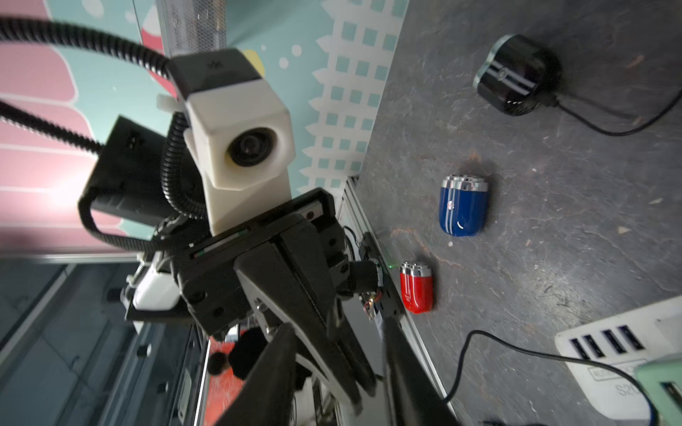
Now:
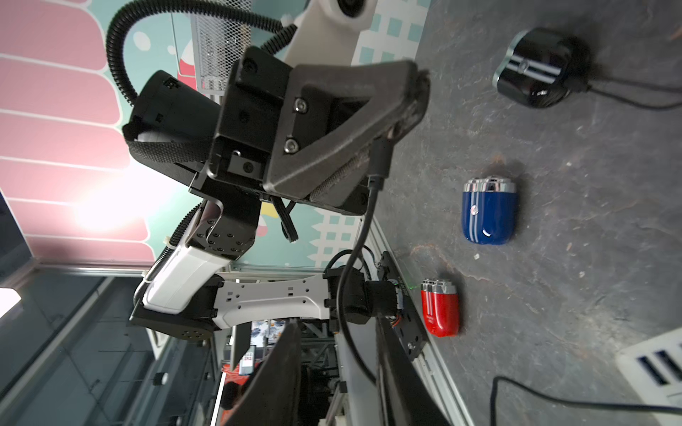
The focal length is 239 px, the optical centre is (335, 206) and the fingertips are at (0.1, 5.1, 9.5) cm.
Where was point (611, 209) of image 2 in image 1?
[564, 214]
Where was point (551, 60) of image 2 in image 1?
[527, 72]
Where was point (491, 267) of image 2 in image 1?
[462, 254]
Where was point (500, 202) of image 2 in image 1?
[474, 200]
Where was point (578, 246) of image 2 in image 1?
[535, 243]
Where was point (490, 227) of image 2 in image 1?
[464, 221]
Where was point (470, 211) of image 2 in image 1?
[447, 206]
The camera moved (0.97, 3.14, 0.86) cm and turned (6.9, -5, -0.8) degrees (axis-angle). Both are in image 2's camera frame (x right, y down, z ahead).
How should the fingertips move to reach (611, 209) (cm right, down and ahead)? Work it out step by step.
Same point in image 1: (564, 214)
Lens distortion: small
Without the rotation = (564, 214) rotated by (-6.9, 5, 0.8) degrees = (611, 249)
Shift in y = 249 - 209 = 40 px
Pixels from centre = 249 - 206 = 43 px
Depth = (focal length * move down - pixels from centre * move ahead) / shift = (239 * 3.14 - 43 * 0.86) / 40 = (750.46 - 36.98) / 40 = 713.48 / 40 = 17.8 cm
Right of the camera = (x - centre x) * depth / focal length = (611 - 335) * 17.8 / 239 = 20.6 cm
Down from the camera = (y - centre y) * depth / focal length = (209 - 206) * 17.8 / 239 = 0.2 cm
Offset = (right, down, depth) - fingertips = (20.6, 0.2, 17.8) - (0.1, 5.1, 9.5) = (20.5, -4.9, 8.3) cm
Between the fingers? no
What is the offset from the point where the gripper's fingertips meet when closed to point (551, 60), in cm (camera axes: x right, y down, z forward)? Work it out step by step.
Same point in image 1: (527, 72)
Lens distortion: small
Without the rotation = (527, 72) rotated by (-6.9, 5, 0.8) degrees = (553, 102)
Shift in y = 102 - 60 = 42 px
Pixels from centre = 102 - 206 = -104 px
Depth = (focal length * move down - pixels from centre * move ahead) / shift = (239 * 3.14 - (-104) * 0.86) / 42 = (750.46 - (-89.44)) / 42 = 839.9 / 42 = 20.0 cm
Right of the camera: about 18.2 cm
Down from the camera: about -11.5 cm
Offset = (right, down, depth) - fingertips = (18.2, -11.5, 20.0) - (0.1, 5.1, 9.5) = (18.1, -16.6, 10.5) cm
Between the fingers? no
